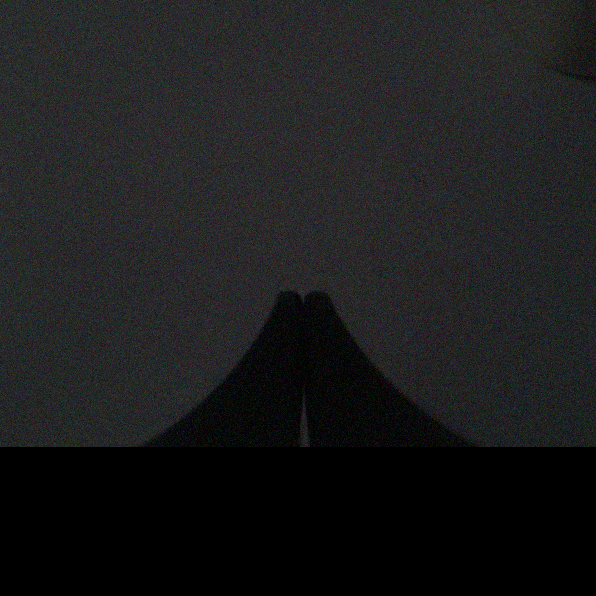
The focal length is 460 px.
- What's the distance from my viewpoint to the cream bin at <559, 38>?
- 0.358 meters
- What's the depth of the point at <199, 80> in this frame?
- 0.396 meters
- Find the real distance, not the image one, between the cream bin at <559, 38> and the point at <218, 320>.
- 0.331 meters
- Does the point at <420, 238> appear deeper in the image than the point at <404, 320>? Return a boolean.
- true
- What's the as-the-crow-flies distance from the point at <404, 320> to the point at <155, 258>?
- 0.141 meters
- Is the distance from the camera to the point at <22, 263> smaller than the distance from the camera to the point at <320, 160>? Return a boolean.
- true
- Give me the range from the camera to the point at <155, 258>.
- 0.262 meters
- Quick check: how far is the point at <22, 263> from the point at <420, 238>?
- 0.229 meters
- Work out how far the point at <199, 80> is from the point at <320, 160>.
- 0.148 meters
